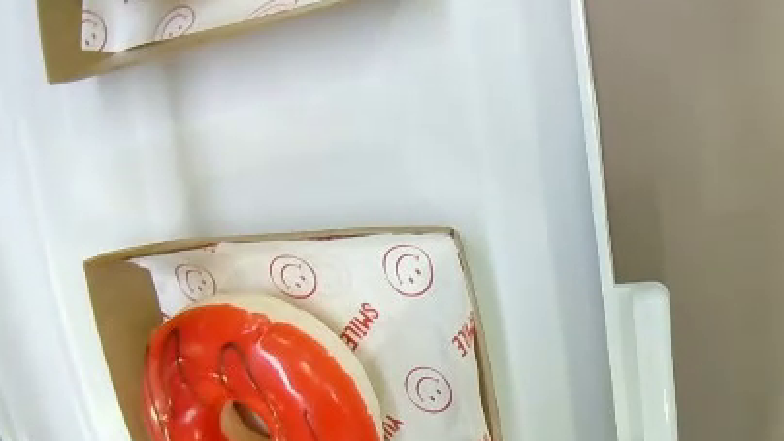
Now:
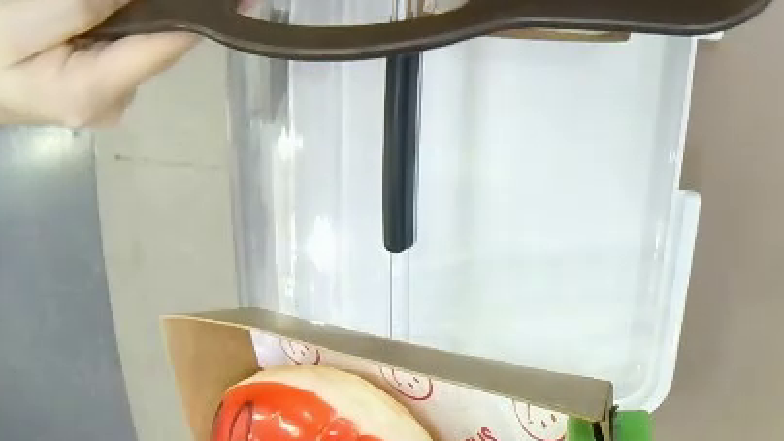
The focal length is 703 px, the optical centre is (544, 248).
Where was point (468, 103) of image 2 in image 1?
[191, 199]
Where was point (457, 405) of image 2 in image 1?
moved
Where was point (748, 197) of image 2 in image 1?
[768, 260]
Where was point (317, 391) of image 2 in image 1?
moved
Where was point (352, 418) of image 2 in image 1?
moved
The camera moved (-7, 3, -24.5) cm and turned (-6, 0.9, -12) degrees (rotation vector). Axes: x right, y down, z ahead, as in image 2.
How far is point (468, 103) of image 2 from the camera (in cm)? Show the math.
Same point in image 1: (191, 199)
Lens distortion: too large to triangulate
Depth by eye: about 47.0 cm
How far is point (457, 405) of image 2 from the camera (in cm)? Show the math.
Same point in image 1: it moved, so can't triangulate
Depth by eye: about 17.2 cm
